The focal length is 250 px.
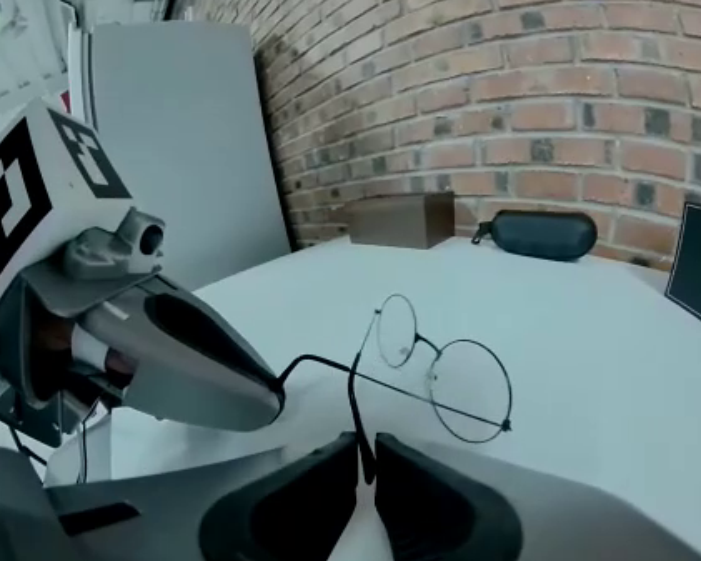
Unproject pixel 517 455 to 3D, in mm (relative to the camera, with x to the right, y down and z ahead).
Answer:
(90, 93, 100)

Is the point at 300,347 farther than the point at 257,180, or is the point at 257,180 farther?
the point at 257,180

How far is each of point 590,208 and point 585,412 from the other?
38.5cm

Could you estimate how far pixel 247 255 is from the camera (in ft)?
2.598

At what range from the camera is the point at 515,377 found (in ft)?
0.494

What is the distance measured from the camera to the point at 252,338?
26.9cm

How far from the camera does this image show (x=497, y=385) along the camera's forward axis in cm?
14.8

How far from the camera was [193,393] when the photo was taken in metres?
0.094

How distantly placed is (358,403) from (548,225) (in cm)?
35.9

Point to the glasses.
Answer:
(445,372)

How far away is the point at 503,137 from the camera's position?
1.252 feet

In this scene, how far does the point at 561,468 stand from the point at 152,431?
0.964ft

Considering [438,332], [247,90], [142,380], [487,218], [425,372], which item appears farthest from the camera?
[247,90]

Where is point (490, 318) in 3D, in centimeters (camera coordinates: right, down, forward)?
(13.6, 3.5, 22.2)

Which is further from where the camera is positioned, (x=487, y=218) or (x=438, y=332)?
(x=487, y=218)

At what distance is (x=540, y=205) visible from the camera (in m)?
0.377

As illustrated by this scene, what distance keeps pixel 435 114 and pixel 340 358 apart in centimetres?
50.8

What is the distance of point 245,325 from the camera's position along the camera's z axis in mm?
301
